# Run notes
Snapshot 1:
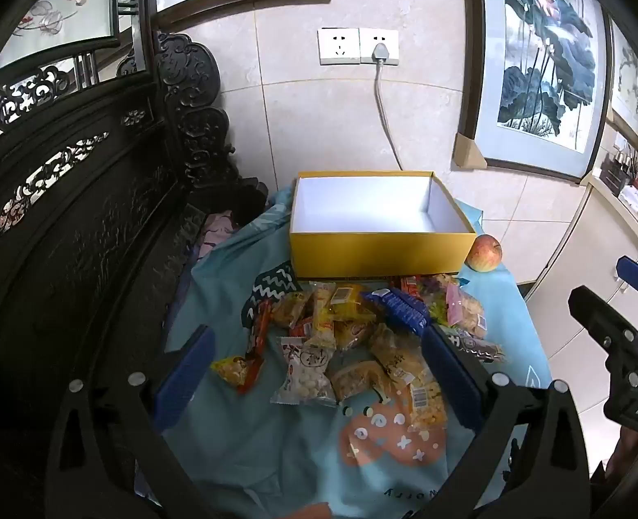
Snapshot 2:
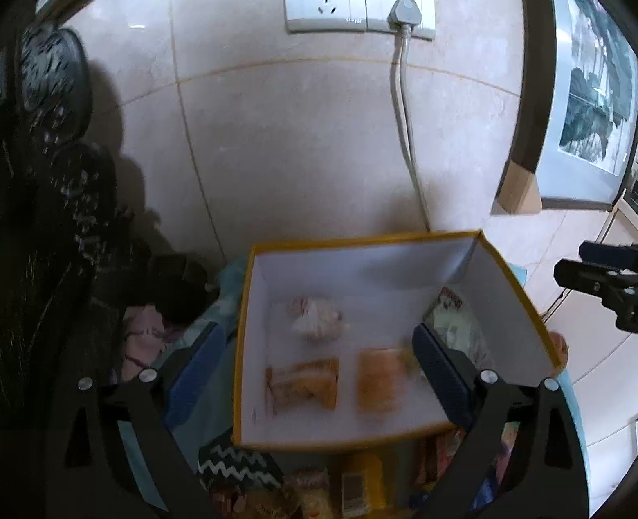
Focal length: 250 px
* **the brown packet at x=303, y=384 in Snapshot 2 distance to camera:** 25.5 cm.
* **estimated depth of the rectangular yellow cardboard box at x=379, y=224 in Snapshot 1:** 57.4 cm.
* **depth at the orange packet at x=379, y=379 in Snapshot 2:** 27.0 cm.
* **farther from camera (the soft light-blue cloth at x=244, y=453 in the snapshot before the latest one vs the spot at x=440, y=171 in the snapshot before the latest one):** The spot at x=440, y=171 in the snapshot before the latest one.
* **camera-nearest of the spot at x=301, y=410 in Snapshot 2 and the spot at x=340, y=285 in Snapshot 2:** The spot at x=301, y=410 in Snapshot 2.
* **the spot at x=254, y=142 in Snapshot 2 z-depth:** 26.5 cm.
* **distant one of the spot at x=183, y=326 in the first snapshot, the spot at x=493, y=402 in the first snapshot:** The spot at x=183, y=326 in the first snapshot.
